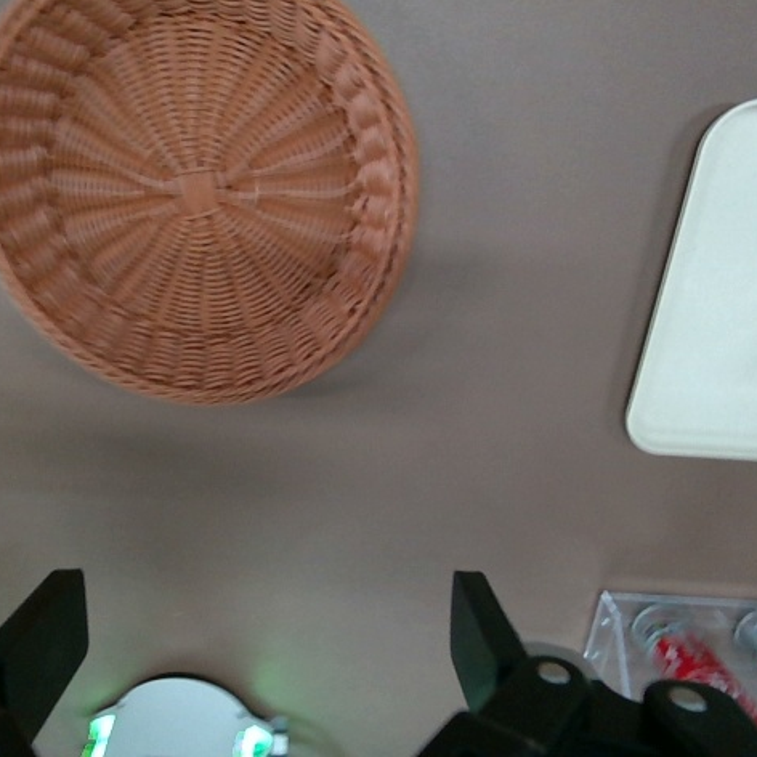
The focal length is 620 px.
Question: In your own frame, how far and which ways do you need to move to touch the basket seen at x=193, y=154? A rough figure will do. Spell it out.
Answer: Seven centimetres left, then sixteen centimetres up, then thirty centimetres forward.

